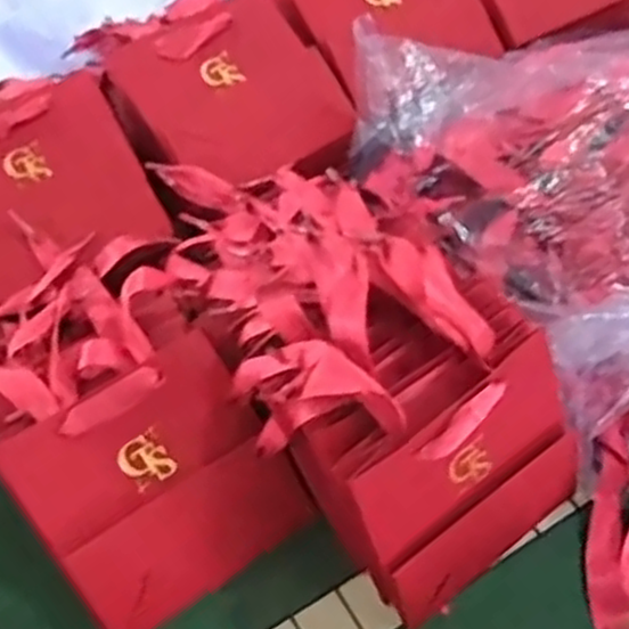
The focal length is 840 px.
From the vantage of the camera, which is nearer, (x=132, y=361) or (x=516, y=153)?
(x=132, y=361)

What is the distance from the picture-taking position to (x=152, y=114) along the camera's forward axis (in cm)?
62.7

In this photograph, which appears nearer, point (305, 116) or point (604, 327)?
point (604, 327)

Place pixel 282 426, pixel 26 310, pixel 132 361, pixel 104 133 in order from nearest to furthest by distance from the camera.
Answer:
pixel 282 426
pixel 132 361
pixel 26 310
pixel 104 133

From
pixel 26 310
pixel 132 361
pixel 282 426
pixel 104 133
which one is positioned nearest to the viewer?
pixel 282 426

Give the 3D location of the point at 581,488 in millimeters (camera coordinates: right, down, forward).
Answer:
(167, 109, 515)

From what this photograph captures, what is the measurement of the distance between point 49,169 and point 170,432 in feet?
0.735

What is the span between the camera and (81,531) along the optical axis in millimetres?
468

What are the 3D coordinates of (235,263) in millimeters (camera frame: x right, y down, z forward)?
(-52, -33, 553)

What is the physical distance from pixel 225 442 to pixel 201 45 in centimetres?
31.3

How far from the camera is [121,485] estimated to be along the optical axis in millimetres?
480

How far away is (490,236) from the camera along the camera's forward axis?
0.598 meters

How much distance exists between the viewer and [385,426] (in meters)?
0.413

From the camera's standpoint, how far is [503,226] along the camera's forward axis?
0.596 meters

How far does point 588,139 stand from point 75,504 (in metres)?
0.391

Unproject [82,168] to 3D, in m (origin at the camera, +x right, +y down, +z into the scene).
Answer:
(-0.164, -0.104, 0.608)

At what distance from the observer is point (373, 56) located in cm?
60.0

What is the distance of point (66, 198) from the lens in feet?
1.970

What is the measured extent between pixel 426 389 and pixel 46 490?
22.3cm

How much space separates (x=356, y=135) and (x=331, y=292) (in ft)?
0.683

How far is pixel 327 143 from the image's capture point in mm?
634

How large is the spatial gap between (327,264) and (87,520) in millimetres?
196

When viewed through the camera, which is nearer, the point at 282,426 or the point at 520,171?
the point at 282,426
